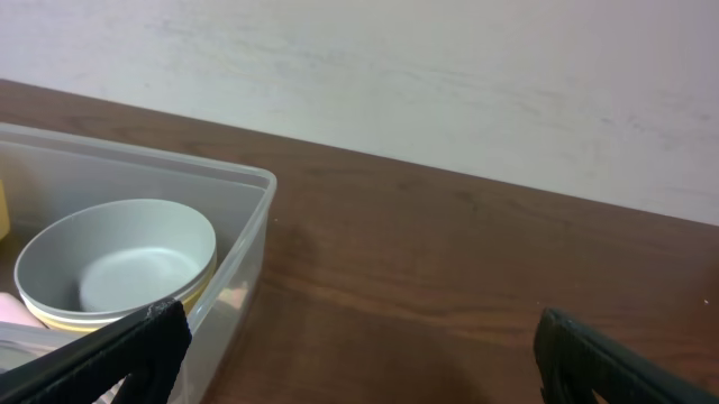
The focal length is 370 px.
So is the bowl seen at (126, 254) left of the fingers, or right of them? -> It's left for the bowl seen at (126, 254).
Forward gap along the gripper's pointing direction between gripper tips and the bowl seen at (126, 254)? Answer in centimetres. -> 17.7 centimetres ahead.
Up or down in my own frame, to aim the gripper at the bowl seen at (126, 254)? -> You'd move down.
